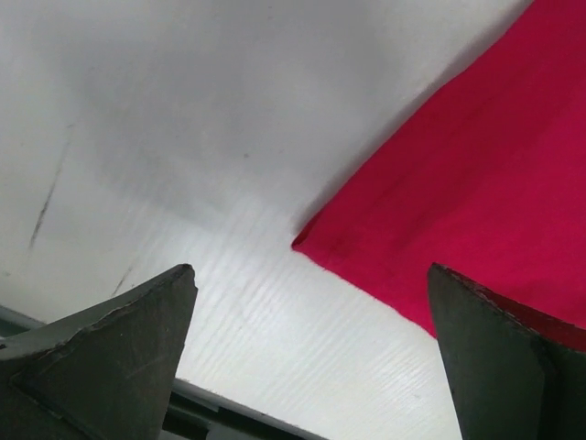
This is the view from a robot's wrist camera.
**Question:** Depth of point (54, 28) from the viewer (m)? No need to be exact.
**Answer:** 0.13 meters

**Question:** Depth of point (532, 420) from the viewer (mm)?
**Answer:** 75 millimeters

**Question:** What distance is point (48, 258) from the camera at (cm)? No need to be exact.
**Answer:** 18 centimeters

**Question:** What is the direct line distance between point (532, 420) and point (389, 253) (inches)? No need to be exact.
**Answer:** 4 inches

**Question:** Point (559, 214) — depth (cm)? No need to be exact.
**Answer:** 16 centimeters

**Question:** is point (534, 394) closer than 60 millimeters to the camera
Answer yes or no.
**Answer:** no

